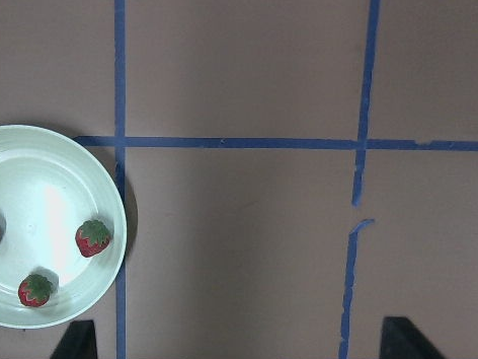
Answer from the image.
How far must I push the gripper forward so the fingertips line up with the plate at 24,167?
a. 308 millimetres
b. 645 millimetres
a
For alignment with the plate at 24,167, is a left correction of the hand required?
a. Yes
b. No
a
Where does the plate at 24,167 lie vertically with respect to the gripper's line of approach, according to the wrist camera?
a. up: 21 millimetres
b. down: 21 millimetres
a
